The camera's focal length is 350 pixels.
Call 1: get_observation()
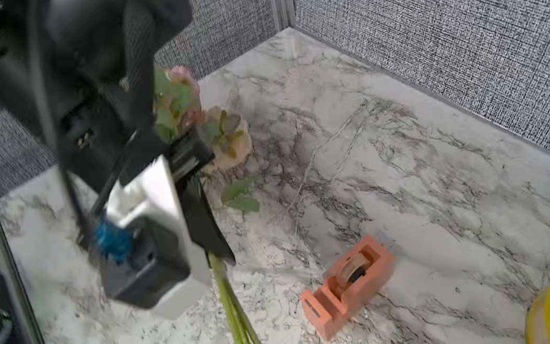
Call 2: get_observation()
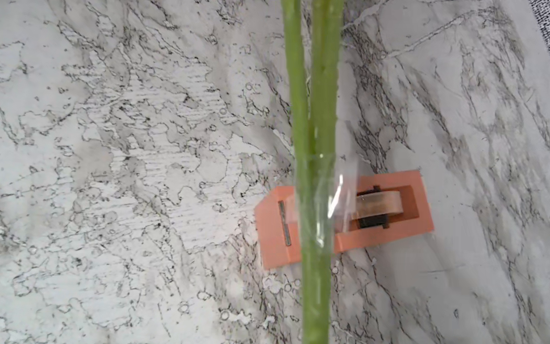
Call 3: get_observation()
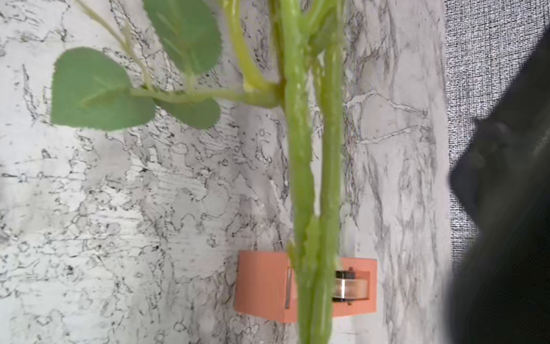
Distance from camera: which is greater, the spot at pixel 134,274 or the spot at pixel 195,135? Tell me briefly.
The spot at pixel 195,135, by depth.

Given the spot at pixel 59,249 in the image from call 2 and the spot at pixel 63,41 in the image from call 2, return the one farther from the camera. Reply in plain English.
Probably the spot at pixel 63,41 in the image from call 2.

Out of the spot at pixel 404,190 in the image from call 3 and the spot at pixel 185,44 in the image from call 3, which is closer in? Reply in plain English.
The spot at pixel 185,44 in the image from call 3, it seems.

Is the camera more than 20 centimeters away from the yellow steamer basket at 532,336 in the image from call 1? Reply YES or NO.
YES

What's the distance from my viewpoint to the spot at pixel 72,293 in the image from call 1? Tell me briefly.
52.6 centimeters or so.

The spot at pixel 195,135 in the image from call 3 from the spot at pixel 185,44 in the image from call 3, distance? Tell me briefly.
Around 6.2 centimeters, point to point.

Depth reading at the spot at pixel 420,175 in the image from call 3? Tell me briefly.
Approximately 51.6 centimeters.

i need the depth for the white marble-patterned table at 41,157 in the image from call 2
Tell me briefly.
Close to 24.1 centimeters.

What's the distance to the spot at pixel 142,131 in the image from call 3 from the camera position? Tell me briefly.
24.2 centimeters from the camera.

